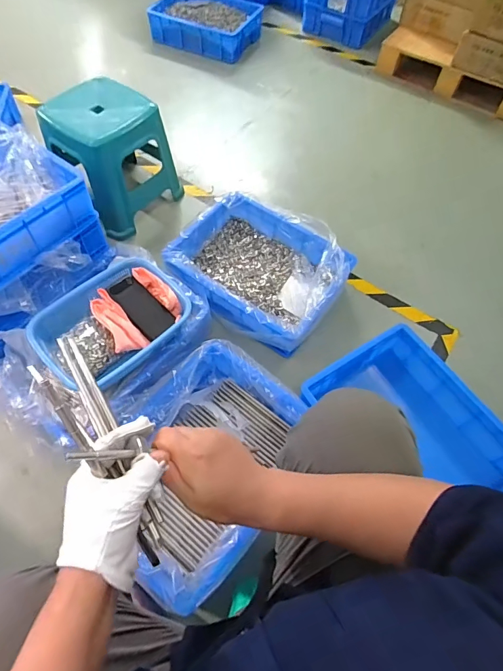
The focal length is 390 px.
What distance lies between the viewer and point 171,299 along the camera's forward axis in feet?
2.697

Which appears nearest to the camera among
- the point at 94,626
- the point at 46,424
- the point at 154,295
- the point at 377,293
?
the point at 94,626

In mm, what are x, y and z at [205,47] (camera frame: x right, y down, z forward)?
(-191, -1205, 1642)

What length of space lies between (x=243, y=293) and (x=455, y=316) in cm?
104.0

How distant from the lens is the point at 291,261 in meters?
1.065

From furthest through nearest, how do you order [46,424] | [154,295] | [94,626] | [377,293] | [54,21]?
1. [54,21]
2. [377,293]
3. [154,295]
4. [46,424]
5. [94,626]

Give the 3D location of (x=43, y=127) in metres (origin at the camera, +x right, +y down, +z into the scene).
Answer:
(-0.528, -0.528, 1.000)

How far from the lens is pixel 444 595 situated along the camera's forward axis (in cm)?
23.6

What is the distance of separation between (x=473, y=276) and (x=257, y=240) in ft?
2.779

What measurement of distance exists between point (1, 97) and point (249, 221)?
3.147 ft

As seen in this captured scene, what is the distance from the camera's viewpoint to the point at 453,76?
1586 mm

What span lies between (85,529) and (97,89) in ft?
3.680

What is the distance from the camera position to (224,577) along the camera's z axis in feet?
2.071

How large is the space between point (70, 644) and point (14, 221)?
721 mm

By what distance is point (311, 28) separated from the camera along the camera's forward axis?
1.773 meters

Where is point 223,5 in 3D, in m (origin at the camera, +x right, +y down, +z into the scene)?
(-0.119, -1.399, 1.664)

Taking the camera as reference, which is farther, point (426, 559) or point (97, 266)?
point (97, 266)

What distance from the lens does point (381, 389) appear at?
36.91 inches

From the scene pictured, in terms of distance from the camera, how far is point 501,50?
141.3 cm

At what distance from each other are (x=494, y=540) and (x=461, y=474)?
705 millimetres

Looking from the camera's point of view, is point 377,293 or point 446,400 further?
point 377,293

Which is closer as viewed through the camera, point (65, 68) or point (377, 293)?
point (377, 293)

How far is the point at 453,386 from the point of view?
836mm
